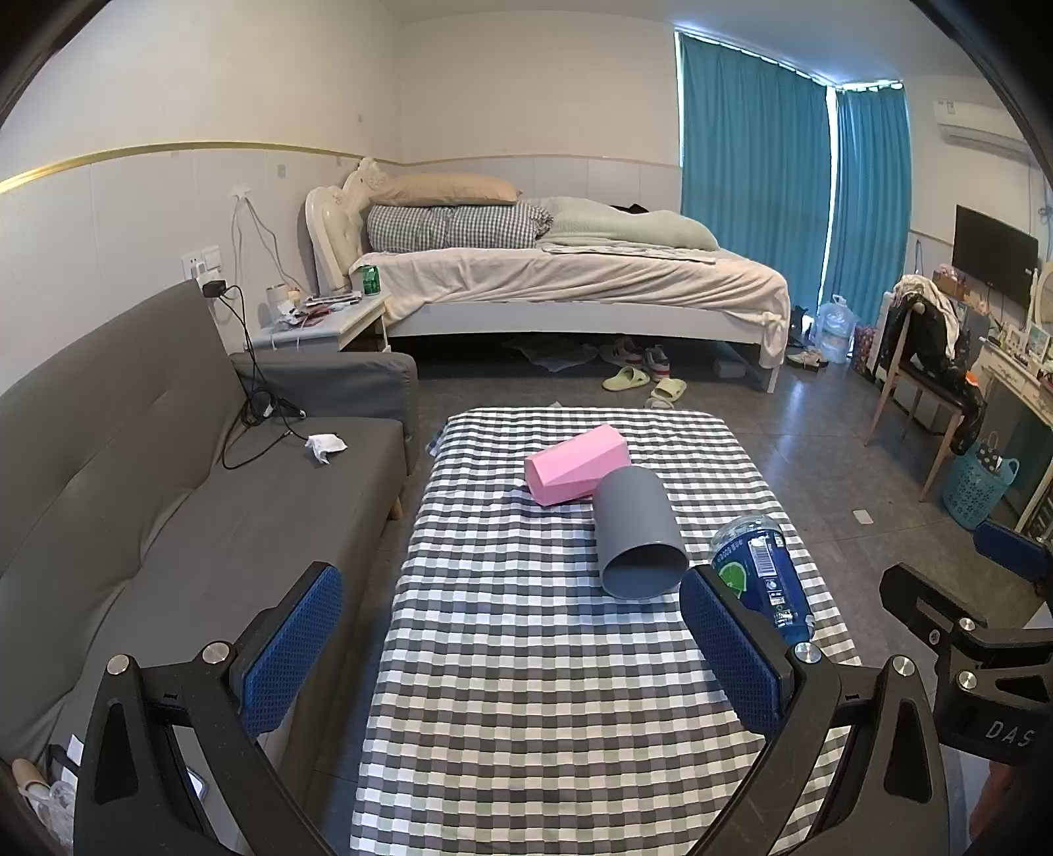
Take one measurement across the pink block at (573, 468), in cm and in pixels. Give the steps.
True size ≈ 10.6 cm
Opposite edges: (529, 488), (627, 446)
Size in the image = √((627 - 529)² + (488 - 446)²) = 107 px
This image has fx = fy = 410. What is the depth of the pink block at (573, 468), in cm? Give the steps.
Depth = focal length · true size / size in the image = 410 · 10.6 / 107 = 40.6 cm
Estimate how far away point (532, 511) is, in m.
0.401
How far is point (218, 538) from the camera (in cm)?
62.6
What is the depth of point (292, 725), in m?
0.418
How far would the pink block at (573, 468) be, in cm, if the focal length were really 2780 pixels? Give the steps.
Depth = focal length · true size / size in the image = 2780 · 10.6 / 107 = 275.4 cm
